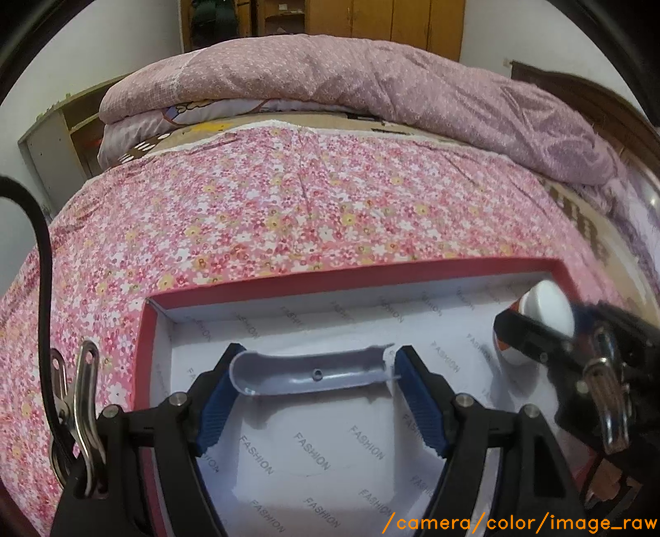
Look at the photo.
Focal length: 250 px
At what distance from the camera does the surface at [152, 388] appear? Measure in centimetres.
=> 9.4
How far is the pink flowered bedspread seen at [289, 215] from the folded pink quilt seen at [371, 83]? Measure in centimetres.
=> 44.1
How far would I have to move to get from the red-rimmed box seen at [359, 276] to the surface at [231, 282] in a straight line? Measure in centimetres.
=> 5.9
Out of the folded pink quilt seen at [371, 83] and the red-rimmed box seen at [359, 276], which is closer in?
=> red-rimmed box
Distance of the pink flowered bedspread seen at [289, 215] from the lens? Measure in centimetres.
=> 19.5
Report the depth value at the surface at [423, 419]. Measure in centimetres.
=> 8.0
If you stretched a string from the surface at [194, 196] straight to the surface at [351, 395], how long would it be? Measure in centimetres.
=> 22.2
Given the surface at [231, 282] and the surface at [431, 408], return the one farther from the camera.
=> surface at [231, 282]
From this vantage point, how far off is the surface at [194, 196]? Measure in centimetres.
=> 21.7
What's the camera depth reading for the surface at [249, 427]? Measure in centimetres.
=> 10.3
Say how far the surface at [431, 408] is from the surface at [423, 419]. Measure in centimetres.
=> 1.0
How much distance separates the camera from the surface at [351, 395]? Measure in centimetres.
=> 11.5
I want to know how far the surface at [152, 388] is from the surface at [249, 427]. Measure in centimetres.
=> 5.1
